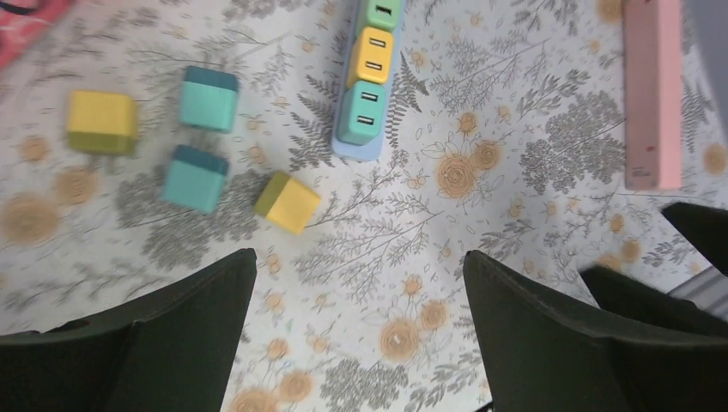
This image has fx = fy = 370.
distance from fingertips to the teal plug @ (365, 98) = 16 cm
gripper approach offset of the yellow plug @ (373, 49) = 19 cm
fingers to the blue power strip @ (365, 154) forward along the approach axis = 16 cm
